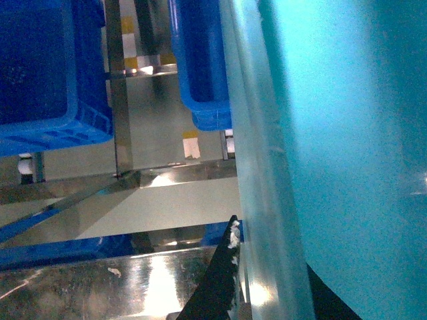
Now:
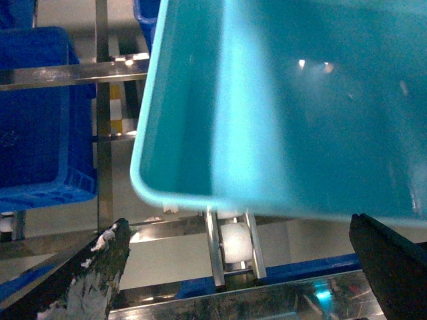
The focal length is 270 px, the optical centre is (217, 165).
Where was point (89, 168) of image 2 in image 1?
[103, 106]
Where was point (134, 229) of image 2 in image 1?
[155, 172]
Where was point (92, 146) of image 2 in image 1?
[105, 84]
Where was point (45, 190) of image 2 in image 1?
[55, 126]
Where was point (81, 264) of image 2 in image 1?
on the gripper
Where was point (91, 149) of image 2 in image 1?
[104, 86]
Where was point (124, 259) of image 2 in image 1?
on the gripper
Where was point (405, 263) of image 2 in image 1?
on the gripper
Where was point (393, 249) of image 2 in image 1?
on the gripper
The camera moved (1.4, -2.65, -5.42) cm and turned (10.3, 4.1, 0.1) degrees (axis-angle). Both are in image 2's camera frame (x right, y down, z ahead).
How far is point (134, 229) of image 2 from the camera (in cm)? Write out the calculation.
Match in image 1: (155, 172)
Lens distortion: small
Without the rotation = (155, 172) rotated by (-10.3, -4.1, -0.1) degrees = (133, 222)
Disparity in y = 222 − 229 = -7 px, too small to triangulate
Depth ≈ 58.5 cm
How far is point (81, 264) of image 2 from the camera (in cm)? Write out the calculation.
Match in image 1: it moves with the camera, so can't triangulate
Depth ≈ 7.2 cm
